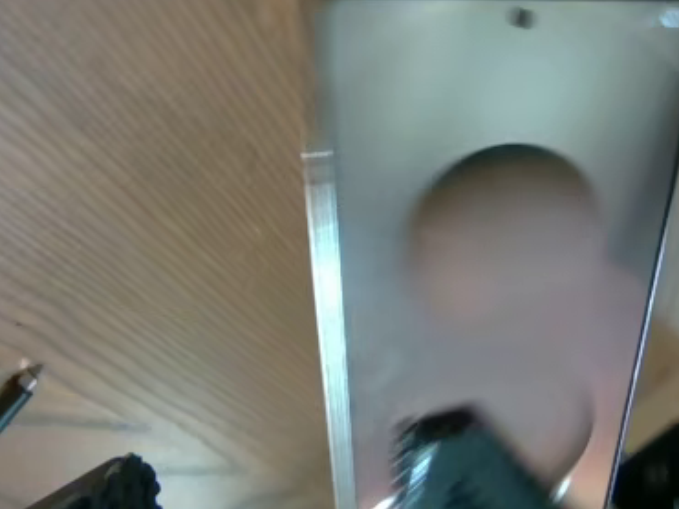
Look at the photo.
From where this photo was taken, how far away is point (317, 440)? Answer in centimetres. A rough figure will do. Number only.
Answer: 47
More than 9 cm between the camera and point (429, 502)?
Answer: Yes.
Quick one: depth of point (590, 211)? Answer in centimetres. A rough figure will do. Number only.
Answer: 12
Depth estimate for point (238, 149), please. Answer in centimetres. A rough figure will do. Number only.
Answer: 27
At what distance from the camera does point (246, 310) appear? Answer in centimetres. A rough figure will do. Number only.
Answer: 34
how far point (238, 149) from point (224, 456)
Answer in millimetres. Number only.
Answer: 247
